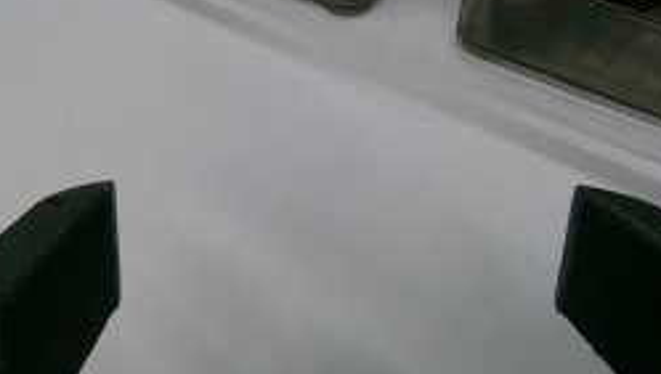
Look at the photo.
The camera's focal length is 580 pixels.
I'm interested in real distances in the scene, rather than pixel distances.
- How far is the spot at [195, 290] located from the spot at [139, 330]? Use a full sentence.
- The distance from the spot at [195, 290] to the spot at [139, 330] is 17 millimeters.
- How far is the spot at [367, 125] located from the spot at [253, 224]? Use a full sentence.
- The distance from the spot at [367, 125] to the spot at [253, 224] is 51 millimeters.
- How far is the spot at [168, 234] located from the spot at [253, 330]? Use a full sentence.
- The distance from the spot at [168, 234] to the spot at [253, 330] is 40 millimeters.
